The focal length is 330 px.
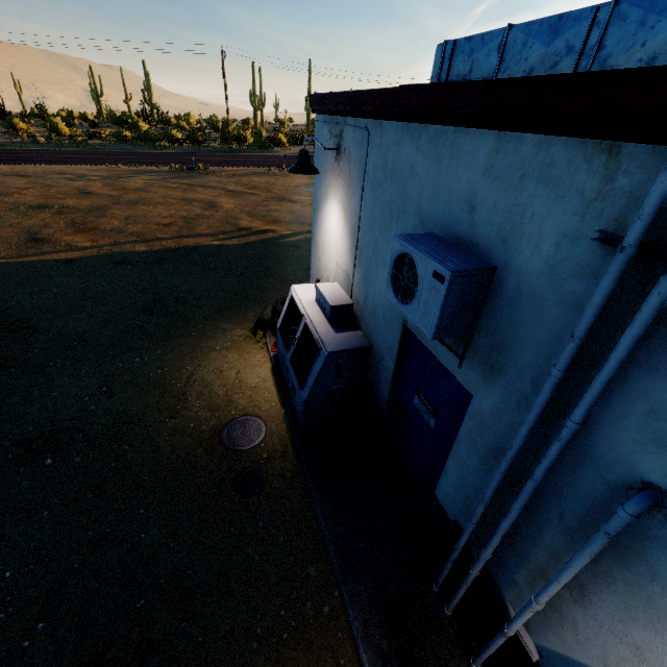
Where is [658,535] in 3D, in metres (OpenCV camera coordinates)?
(1.55, 0.96, 1.59)

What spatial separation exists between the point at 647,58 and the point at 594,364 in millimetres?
2111

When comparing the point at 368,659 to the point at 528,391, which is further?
the point at 368,659

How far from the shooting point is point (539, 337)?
206 centimetres

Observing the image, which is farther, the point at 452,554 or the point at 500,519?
the point at 452,554

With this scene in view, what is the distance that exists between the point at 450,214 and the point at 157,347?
6409mm

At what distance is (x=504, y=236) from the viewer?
221cm

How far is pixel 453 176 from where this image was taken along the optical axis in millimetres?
2594

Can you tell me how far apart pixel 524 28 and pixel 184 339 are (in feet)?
23.2

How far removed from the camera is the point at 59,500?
13.8 feet

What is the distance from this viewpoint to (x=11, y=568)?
3.55 metres

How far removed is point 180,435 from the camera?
506 centimetres

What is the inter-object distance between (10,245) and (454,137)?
14.8 metres

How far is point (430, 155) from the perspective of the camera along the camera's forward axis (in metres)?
2.82

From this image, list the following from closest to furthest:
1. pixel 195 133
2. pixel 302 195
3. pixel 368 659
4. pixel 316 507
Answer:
1. pixel 368 659
2. pixel 316 507
3. pixel 302 195
4. pixel 195 133

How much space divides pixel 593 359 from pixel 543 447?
2.28ft

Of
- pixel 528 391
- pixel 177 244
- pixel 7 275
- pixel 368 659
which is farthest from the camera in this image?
pixel 177 244

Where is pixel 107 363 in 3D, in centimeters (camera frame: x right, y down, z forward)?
(-439, 58, 648)

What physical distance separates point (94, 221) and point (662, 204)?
17041mm

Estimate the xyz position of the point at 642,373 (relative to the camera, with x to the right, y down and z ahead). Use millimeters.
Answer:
(1454, 189, 1569)

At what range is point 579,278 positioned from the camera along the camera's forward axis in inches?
70.4

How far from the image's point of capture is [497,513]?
2.60 m

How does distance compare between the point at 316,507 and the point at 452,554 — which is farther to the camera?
the point at 316,507
